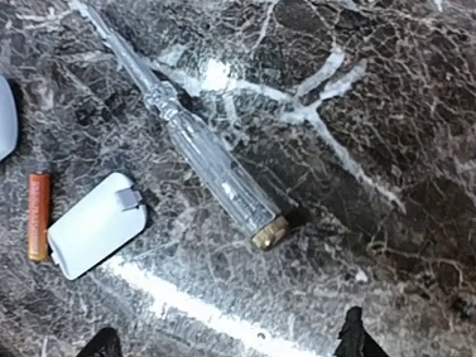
- Would the orange battery at (x=39, y=181) be cut away before the middle if you cropped the photo bit by bit from its right side?
- No
- Moving the orange battery at (x=39, y=181) which way, left or right, would make it more off-centre in the picture?
- Left
